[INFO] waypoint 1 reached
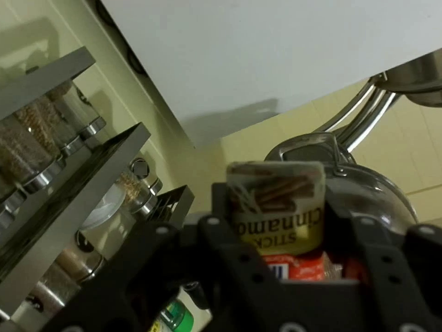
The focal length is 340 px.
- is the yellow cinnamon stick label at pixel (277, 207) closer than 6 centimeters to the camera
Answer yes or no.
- no
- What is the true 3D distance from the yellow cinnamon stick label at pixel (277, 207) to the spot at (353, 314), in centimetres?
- Roughly 5.3 centimeters in a straight line.
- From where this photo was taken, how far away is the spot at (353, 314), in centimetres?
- That's 8.5 centimeters.
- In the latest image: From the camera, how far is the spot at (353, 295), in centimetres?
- 9.3 centimeters, roughly.
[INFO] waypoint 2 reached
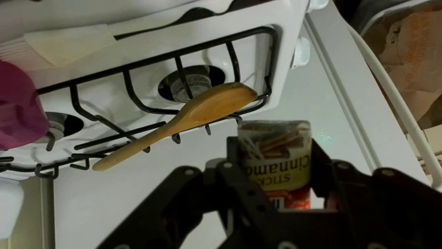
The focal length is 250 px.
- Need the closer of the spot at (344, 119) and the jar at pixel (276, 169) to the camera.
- The nearer one is the jar at pixel (276, 169).
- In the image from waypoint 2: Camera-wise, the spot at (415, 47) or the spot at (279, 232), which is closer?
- It looks like the spot at (279, 232) is nearer.
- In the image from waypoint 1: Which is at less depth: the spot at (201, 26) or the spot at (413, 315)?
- The spot at (413, 315), it seems.
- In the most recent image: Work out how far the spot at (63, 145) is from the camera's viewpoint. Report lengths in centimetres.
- The spot at (63, 145) sits about 43.2 centimeters away.
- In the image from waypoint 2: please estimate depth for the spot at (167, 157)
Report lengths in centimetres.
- The spot at (167, 157) sits about 56.4 centimeters away.
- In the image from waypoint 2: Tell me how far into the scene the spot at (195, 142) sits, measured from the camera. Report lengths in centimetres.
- Depth: 55.8 centimeters.
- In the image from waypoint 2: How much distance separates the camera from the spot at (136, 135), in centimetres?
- The depth is 42.8 centimeters.
